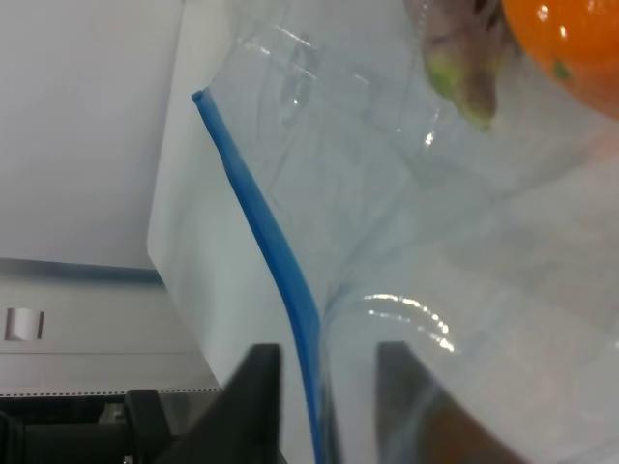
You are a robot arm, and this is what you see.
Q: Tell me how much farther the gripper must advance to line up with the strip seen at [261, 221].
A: about 12.7 inches
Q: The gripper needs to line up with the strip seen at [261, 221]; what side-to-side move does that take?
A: left: 1.5 inches
